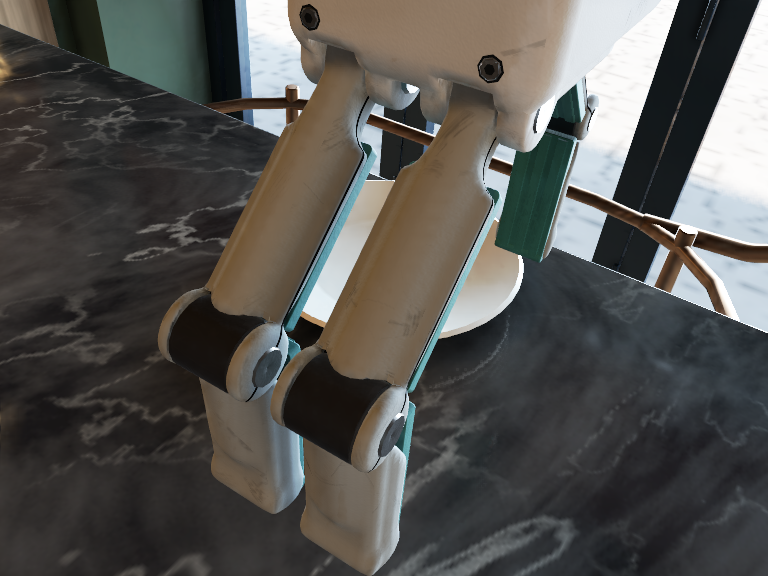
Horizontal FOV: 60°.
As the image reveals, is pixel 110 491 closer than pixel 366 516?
No

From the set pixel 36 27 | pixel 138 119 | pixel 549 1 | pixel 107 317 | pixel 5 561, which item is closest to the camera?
pixel 549 1

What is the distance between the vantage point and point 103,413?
236 millimetres

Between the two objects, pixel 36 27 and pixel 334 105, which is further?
pixel 36 27

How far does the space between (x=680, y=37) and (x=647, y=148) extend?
0.24m

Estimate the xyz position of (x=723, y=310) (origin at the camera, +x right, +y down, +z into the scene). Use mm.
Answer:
(347, 23, 677)

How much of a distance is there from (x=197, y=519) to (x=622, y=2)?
182 mm

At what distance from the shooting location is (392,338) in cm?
10.8

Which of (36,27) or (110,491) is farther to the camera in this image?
(36,27)

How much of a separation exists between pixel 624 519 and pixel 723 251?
0.63 m

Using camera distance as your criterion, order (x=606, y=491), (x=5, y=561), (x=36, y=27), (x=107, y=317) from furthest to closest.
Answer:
1. (x=36, y=27)
2. (x=107, y=317)
3. (x=606, y=491)
4. (x=5, y=561)

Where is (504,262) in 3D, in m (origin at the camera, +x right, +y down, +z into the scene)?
(0.054, -0.012, 0.299)

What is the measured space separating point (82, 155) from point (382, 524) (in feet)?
1.04

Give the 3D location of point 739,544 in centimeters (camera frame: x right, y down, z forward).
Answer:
(11.4, 8.3, 21.3)

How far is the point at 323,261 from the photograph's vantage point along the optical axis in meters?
0.12

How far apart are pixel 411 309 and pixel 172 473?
0.14 meters

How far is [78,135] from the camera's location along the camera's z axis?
390 millimetres

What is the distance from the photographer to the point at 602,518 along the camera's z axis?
217 millimetres

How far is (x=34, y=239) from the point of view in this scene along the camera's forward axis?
31.1 cm

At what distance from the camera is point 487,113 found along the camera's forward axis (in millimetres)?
109

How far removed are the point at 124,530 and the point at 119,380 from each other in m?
0.06

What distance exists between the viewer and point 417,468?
8.94 inches

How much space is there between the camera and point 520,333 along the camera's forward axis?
0.930ft
